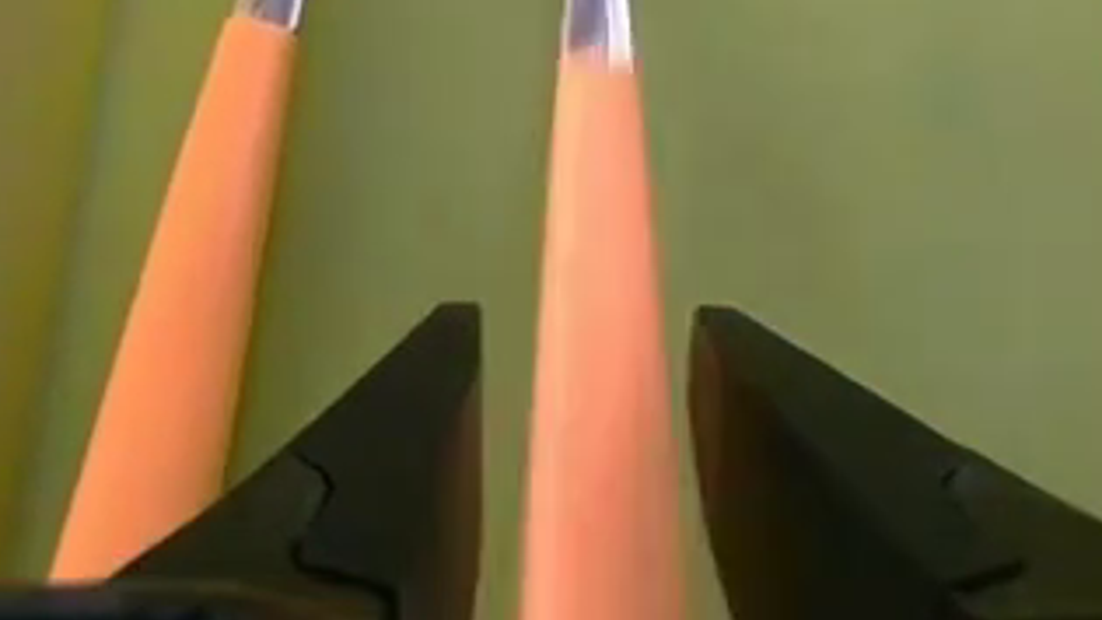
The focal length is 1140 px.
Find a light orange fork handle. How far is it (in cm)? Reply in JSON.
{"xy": [152, 471], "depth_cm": 13.7}
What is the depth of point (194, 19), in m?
0.158
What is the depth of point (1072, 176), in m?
0.143
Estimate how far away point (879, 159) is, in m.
0.147
